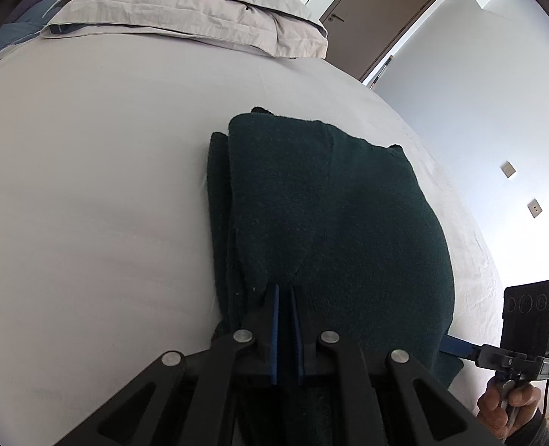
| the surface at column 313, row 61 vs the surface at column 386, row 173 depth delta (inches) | 21.5 |
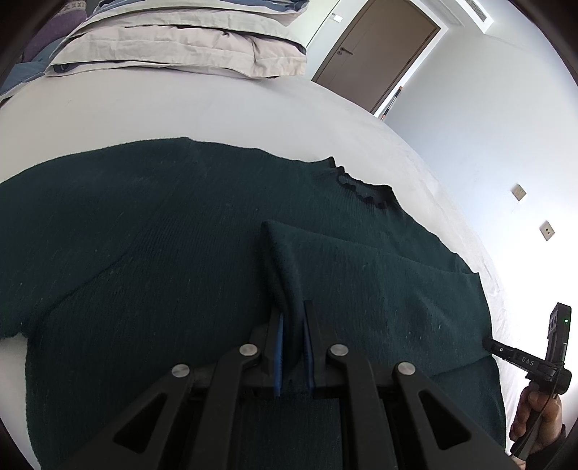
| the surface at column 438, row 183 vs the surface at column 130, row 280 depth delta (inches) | 23.6 |
